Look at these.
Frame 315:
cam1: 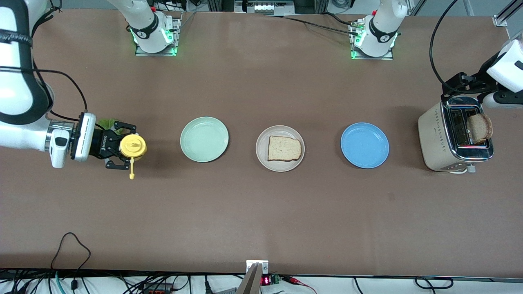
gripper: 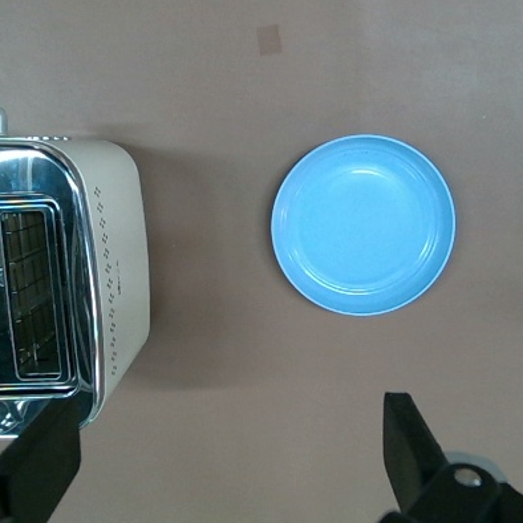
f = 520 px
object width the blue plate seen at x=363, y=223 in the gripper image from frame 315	0.202 meters.
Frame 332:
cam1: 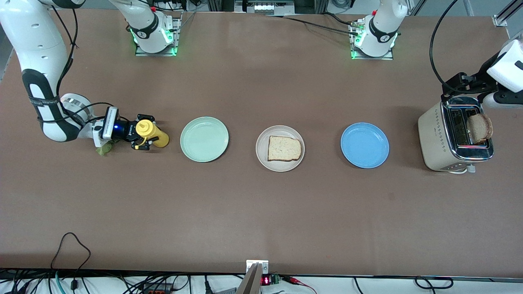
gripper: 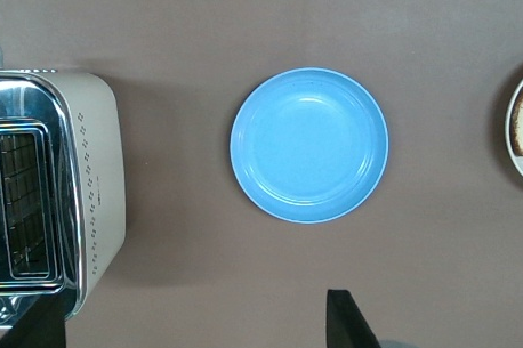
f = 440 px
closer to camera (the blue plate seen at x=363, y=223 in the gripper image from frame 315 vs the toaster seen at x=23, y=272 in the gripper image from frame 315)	The toaster.
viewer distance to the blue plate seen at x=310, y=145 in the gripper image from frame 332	0.573 meters.
